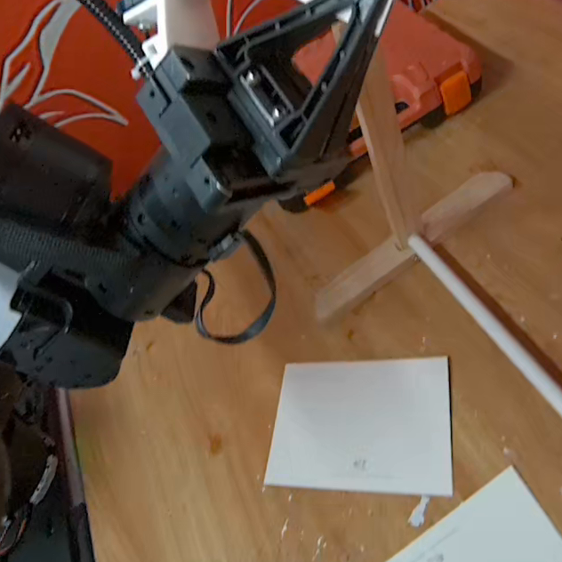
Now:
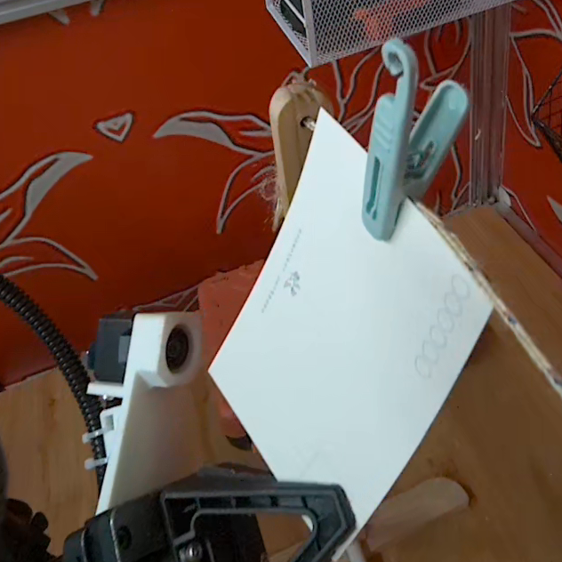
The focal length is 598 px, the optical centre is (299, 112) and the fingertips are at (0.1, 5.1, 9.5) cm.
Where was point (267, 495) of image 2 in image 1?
[304, 8]
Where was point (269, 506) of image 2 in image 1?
[308, 15]
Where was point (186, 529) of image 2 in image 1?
[241, 60]
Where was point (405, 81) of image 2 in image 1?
out of view
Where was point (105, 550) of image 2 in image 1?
[174, 76]
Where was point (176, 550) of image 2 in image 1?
[237, 79]
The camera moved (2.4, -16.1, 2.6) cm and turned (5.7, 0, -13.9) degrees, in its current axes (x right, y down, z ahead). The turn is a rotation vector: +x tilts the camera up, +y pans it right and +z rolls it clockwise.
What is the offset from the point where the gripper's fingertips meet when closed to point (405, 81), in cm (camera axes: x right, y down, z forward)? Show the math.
Same point in image 1: out of view, so can't triangulate
Depth ≈ 16.4 cm
Right of the camera = (x - centre x) · depth / focal length = (405 - 299) · 16.4 / 598 = 2.9 cm
Down from the camera = (y - centre y) · depth / focal length = (81 - 112) · 16.4 / 598 = -0.9 cm
From the fingertips = (right, down, depth) - fingertips = (2.9, -0.9, 16.4) - (0.1, 5.1, 9.5) = (2.8, -6.0, 6.9) cm
Between the fingers? no
